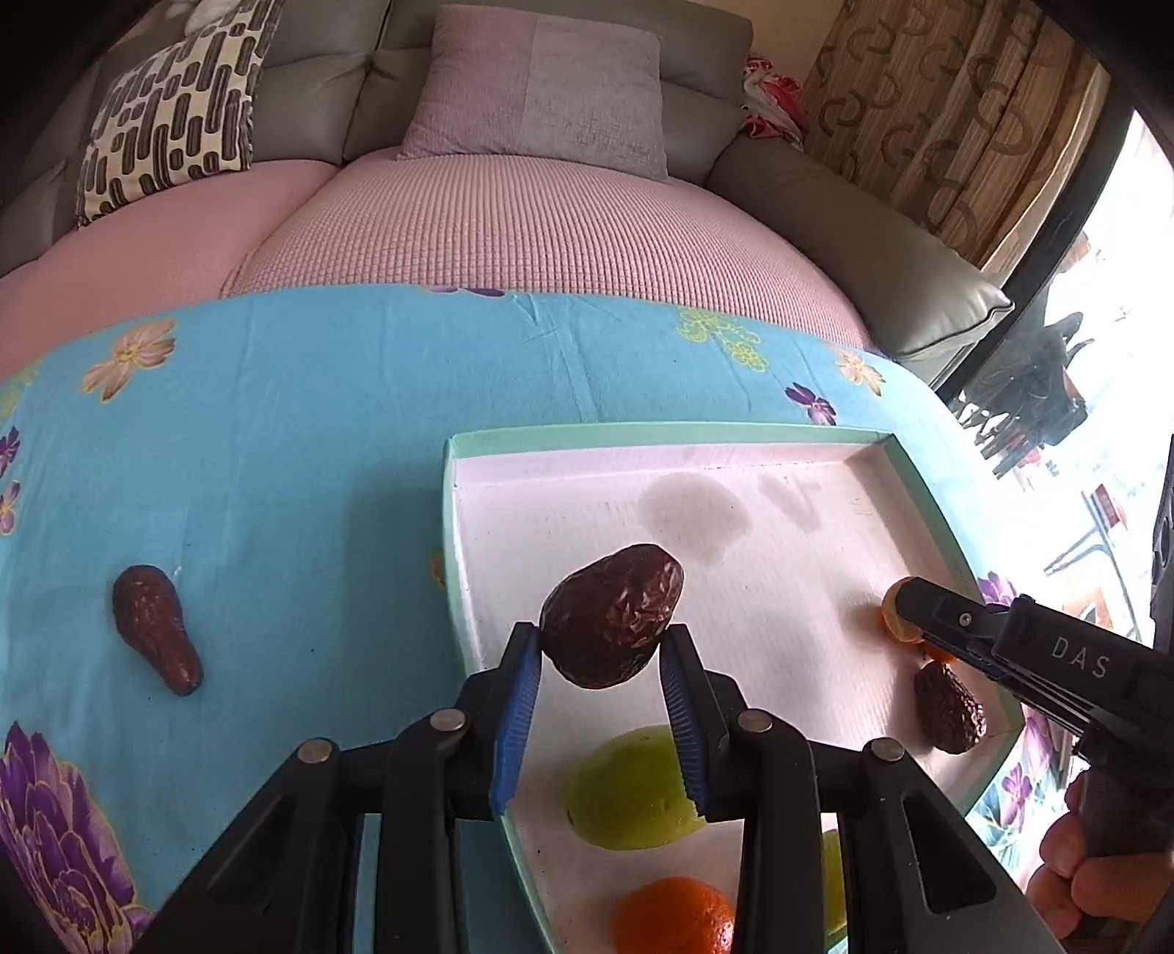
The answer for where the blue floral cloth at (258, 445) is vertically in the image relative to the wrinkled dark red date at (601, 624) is up.
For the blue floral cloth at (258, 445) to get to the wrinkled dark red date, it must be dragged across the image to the right.
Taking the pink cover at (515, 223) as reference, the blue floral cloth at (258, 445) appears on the left side in the photo.
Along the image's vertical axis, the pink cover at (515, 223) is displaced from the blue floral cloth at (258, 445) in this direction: up.
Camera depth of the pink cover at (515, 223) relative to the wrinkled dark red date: farther.
